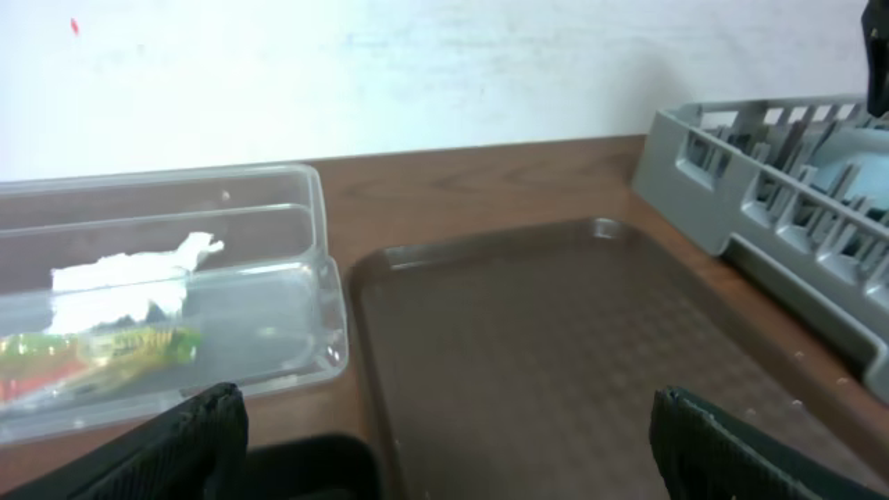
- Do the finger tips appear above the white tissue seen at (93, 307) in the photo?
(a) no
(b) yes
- (a) no
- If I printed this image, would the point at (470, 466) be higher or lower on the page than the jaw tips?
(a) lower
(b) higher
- (a) lower
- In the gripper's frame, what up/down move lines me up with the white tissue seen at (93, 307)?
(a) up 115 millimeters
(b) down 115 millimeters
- (b) down 115 millimeters
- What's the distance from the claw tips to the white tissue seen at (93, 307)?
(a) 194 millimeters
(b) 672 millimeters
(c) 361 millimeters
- (c) 361 millimeters
